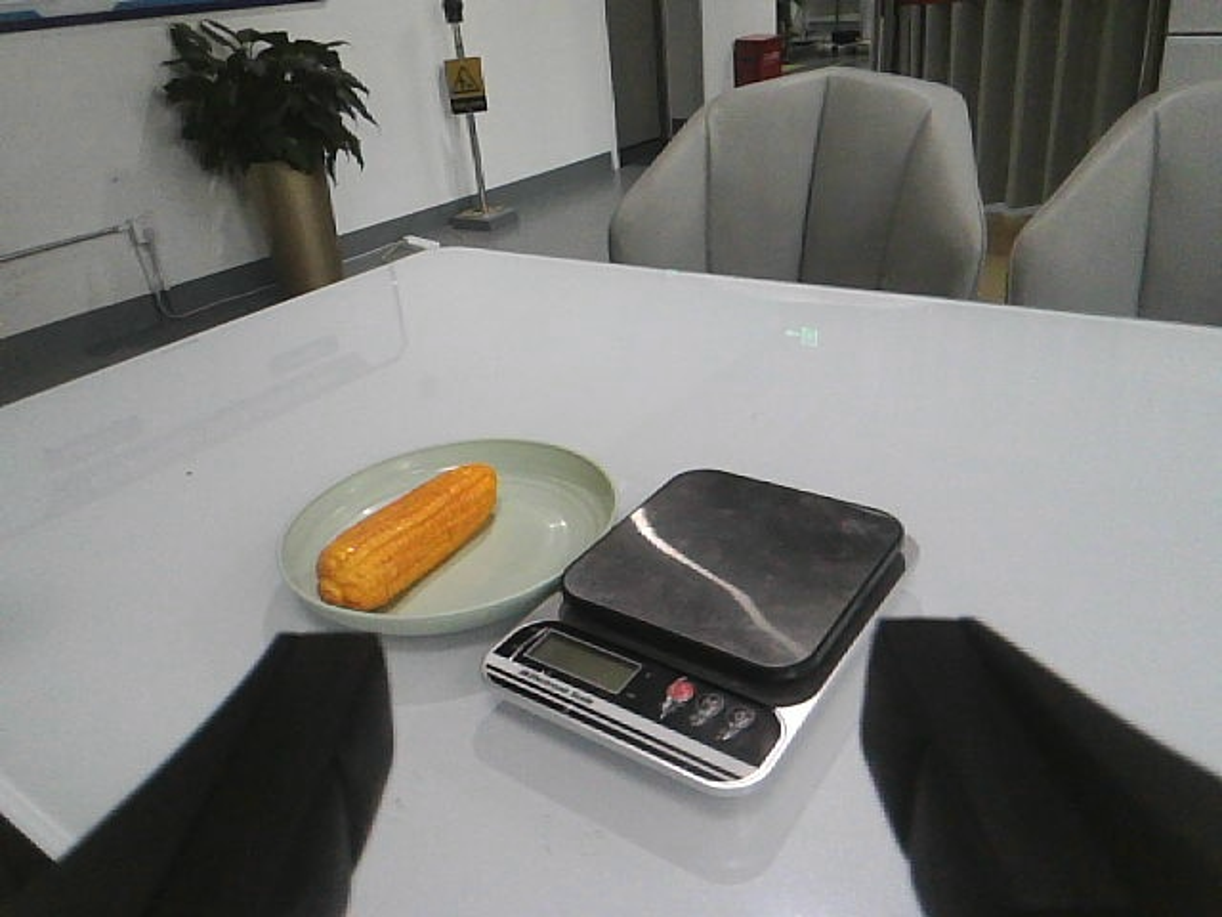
As a diptych made by cutting this image in two, which panel omits the corn, right or left?
A) left
B) right

B)

If you stood behind the camera looking the way it points, which hand would be on the side of the corn: right or left?
A) left
B) right

A)

